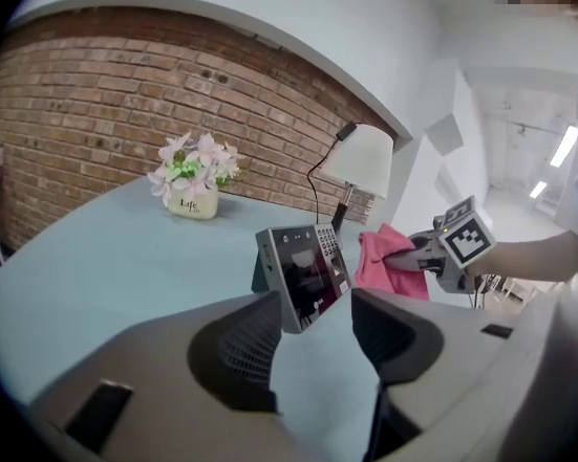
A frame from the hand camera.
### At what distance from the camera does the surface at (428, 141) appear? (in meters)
0.664

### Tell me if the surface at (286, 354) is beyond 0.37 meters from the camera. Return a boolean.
false

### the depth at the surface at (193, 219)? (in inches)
14.1

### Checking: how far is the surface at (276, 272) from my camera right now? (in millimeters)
178

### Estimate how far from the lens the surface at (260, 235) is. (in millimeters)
192

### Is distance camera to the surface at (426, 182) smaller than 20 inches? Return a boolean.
false

